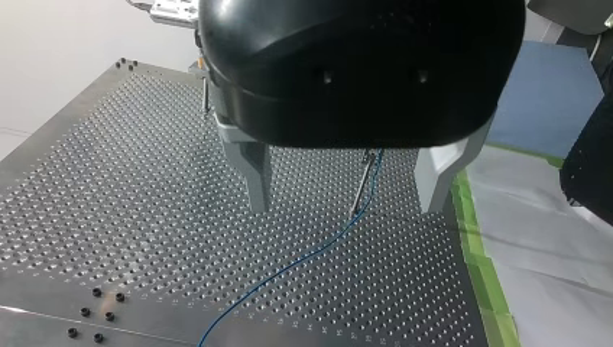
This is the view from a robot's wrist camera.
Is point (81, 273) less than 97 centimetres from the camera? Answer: Yes
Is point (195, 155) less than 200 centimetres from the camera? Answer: Yes
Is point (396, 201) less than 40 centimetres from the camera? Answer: No
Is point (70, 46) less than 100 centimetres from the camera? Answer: No
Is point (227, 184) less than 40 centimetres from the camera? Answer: No
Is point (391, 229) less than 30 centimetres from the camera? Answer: No
